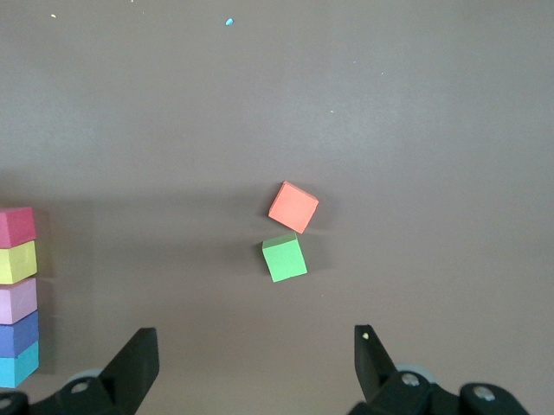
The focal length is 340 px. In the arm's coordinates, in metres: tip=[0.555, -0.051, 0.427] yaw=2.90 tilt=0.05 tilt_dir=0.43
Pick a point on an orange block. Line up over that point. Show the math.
Orange block: at (293, 207)
Going straight down, the gripper lands at: (279, 211)
Gap right in the picture ≈ 0.021 m
Gap up in the picture ≈ 0.005 m
Picture right, in the arm's axes = (cos(yaw), sin(yaw)) = (cos(2.90), sin(2.90)) = (-0.971, 0.239)
Picture up, in the arm's axes = (-sin(yaw), cos(yaw)) = (-0.239, -0.971)
Move = gap right × picture right + gap up × picture up = 0.021 × (-0.971, 0.239) + 0.005 × (-0.239, -0.971) = (-0.022, 0.000) m
New position = tip + move = (0.555, -0.051) + (-0.022, 0.000) = (0.533, -0.051) m
Distance to move = √((-0.022)² + 0.000²) = 0.022 m
Already lined up (within 0.02 m)? 0.022 ≥ 0.02, so no
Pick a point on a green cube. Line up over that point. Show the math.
Green cube: at (283, 255)
Going straight down, the gripper lands at: (279, 211)
Gap right in the picture ≈ 0.006 m
Gap up in the picture ≈ -0.073 m
Picture right, in the arm's axes = (cos(yaw), sin(yaw)) = (cos(2.90), sin(2.90)) = (-0.971, 0.239)
Picture up, in the arm's axes = (-sin(yaw), cos(yaw)) = (-0.239, -0.971)
Move = gap right × picture right + gap up × picture up = 0.006 × (-0.971, 0.239) + (-0.073) × (-0.239, -0.971) = (0.012, 0.072) m
New position = tip + move = (0.555, -0.051) + (0.012, 0.072) = (0.567, 0.021) m
Distance to move = √(0.012² + 0.072²) = 0.073 m
Already lined up (within 0.02 m)? 0.073 ≥ 0.02, so no
